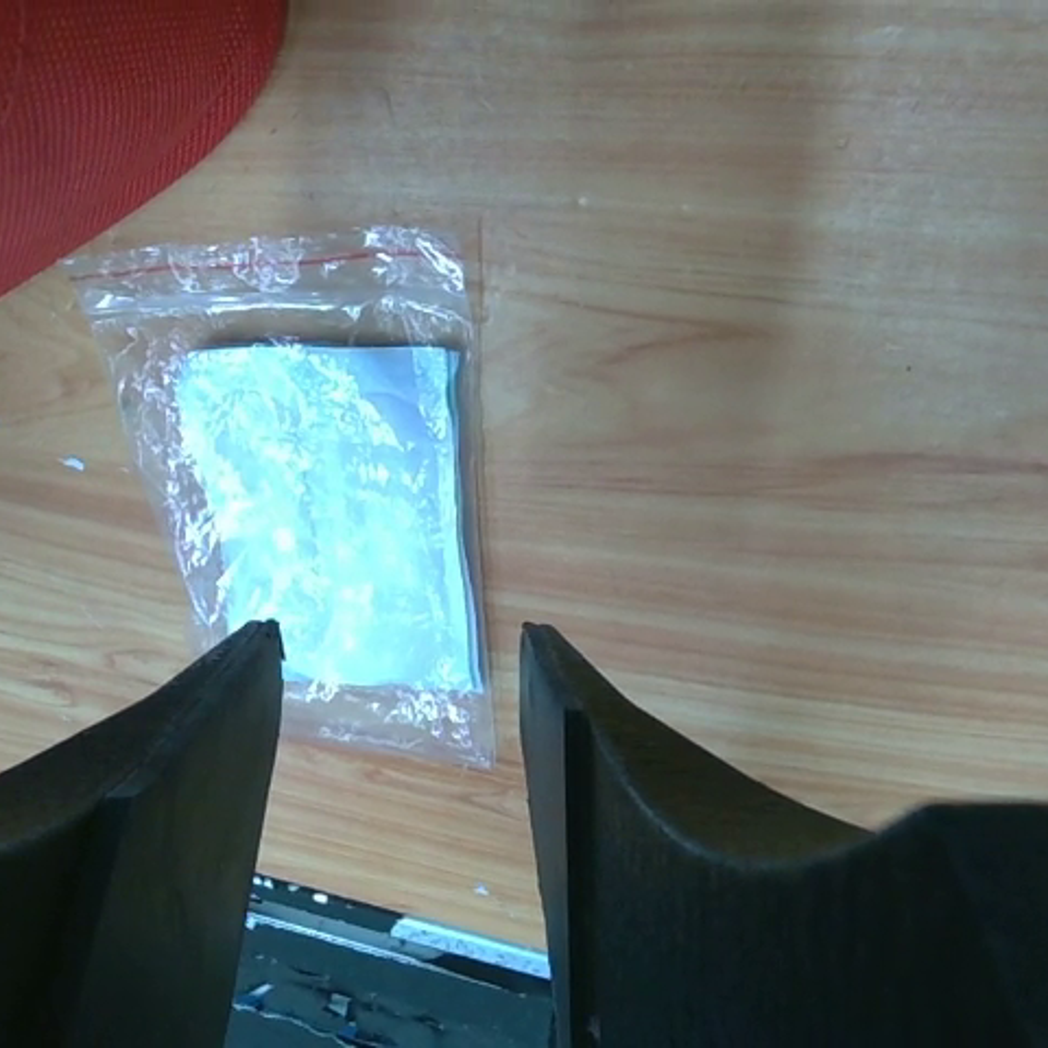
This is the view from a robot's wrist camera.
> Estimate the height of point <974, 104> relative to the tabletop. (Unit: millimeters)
approximately 0mm
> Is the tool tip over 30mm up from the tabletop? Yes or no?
yes
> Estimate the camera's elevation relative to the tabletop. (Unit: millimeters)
approximately 185mm
